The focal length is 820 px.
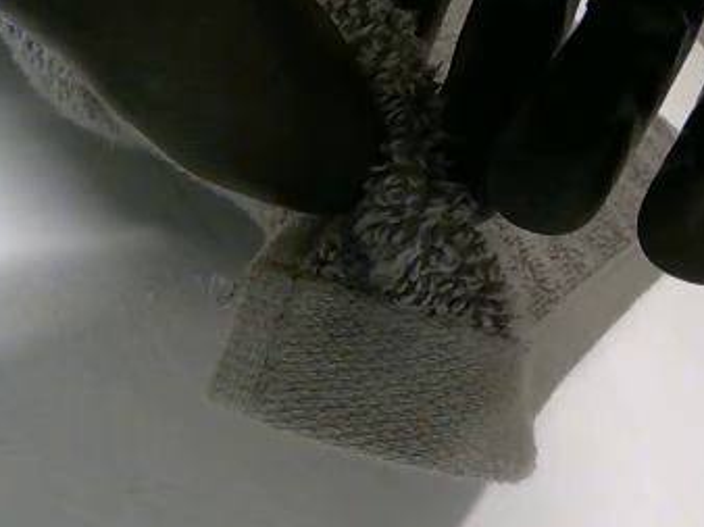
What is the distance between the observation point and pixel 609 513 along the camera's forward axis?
0.213 m

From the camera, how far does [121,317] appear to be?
0.164 m

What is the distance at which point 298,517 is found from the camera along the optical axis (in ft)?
0.526

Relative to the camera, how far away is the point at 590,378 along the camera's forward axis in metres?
0.244

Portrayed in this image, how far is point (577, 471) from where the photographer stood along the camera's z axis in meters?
0.215

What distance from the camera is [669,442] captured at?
24.9cm

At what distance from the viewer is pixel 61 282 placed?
0.530 feet

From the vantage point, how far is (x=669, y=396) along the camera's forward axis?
0.265m

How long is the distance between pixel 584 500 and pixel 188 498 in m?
0.110

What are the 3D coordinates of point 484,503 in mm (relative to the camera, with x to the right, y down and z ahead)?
(31, 56, 190)

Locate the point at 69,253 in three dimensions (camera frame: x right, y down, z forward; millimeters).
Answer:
(-54, -2, 166)

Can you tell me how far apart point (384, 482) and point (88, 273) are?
0.243 ft

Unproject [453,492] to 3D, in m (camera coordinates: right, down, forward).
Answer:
(0.023, 0.053, 0.186)

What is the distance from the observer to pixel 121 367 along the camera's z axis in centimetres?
15.8
